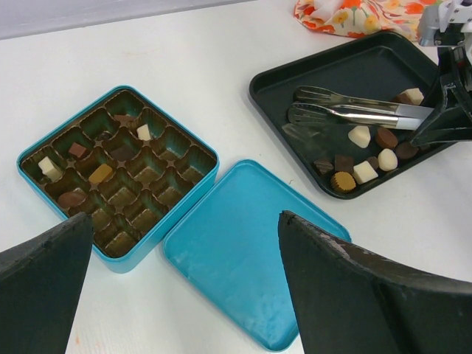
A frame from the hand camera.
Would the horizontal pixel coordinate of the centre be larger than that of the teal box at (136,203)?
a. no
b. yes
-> b.
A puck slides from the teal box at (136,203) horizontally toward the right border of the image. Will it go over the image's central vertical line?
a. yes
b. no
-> a.
